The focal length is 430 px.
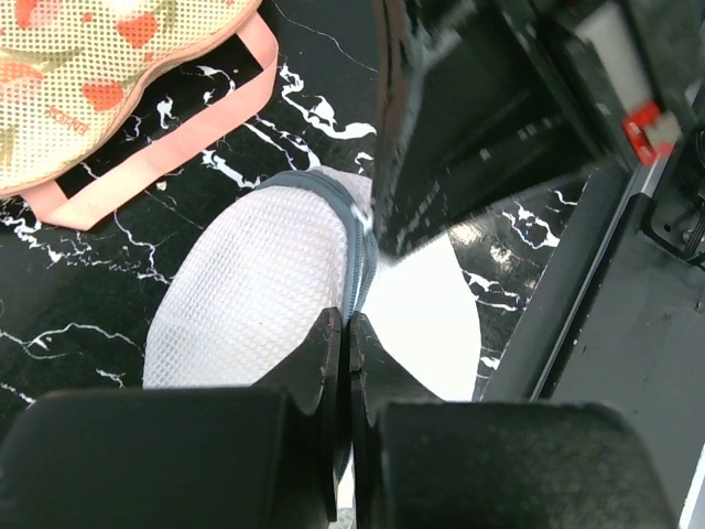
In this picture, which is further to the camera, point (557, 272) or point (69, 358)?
point (557, 272)

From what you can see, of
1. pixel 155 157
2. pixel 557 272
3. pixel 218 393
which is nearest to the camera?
pixel 218 393

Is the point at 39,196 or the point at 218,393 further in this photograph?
the point at 39,196

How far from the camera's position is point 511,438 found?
3.4 centimetres

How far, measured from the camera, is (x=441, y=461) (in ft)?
0.110

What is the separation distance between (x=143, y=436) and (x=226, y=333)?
15.0cm

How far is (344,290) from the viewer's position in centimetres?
14.9

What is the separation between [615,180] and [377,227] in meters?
0.287

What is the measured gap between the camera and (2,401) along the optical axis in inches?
9.49

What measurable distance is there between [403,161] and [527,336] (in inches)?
8.80

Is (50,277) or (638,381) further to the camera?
(638,381)

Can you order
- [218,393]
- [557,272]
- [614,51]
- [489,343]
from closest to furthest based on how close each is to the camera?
[218,393] < [614,51] < [489,343] < [557,272]

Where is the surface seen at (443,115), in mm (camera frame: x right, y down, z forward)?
(25, -43, 120)

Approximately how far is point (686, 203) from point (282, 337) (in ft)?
1.155

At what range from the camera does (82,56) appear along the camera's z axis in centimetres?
24.4

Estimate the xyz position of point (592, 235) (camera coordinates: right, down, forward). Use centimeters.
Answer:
(18.6, -2.6, 33.3)

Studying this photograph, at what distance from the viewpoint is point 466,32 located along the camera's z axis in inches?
3.95

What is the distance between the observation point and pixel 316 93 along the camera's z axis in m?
0.311

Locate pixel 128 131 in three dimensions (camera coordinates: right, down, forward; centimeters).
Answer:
(-15.0, -9.1, 28.2)

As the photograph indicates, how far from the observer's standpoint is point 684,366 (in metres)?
0.318

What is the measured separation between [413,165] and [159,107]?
0.758 ft

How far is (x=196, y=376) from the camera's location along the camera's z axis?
181 mm

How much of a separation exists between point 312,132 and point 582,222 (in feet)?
0.714
